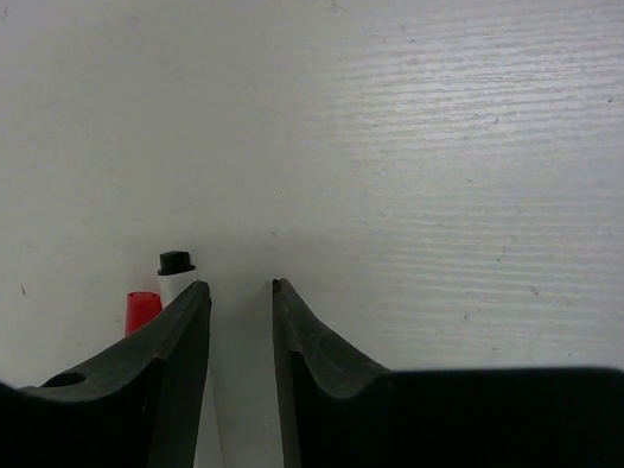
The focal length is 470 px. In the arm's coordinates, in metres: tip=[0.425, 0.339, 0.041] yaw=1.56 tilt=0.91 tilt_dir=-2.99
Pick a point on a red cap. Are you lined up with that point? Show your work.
Red cap: at (145, 305)
Going straight down, the gripper lands at: (245, 287)
Gap right in the image ~ -0.034 m
Gap up in the image ~ -0.006 m
Image right, in the arm's axes = (cos(yaw), sin(yaw)) = (cos(1.56), sin(1.56)) = (0.011, 1.000)
Image up, in the arm's axes = (-sin(yaw), cos(yaw)) = (-1.000, 0.011)
Move = gap right * image right + gap up * image up = -0.034 * (0.011, 1.000) + (-0.006) * (-1.000, 0.011) = (0.006, -0.034) m
Target = tip + move = (0.425, 0.339) + (0.006, -0.034) = (0.431, 0.305) m
Distance to move = sqrt(0.006**2 + (-0.034)**2) = 0.035 m
Lined up (within 0.02 m)? 0.035 >= 0.02, so no
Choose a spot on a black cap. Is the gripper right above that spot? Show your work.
Black cap: at (174, 261)
Going straight down, the gripper lands at: (245, 287)
Gap right in the image ~ -0.023 m
Gap up in the image ~ 0.009 m
Image right, in the arm's axes = (cos(yaw), sin(yaw)) = (cos(1.56), sin(1.56)) = (0.011, 1.000)
Image up, in the arm's axes = (-sin(yaw), cos(yaw)) = (-1.000, 0.011)
Move = gap right * image right + gap up * image up = -0.023 * (0.011, 1.000) + 0.009 * (-1.000, 0.011) = (-0.009, -0.023) m
Target = tip + move = (0.425, 0.339) + (-0.009, -0.023) = (0.416, 0.316) m
Distance to move = sqrt((-0.009)**2 + (-0.023)**2) = 0.025 m
Lined up (within 0.02 m)? 0.025 >= 0.02, so no
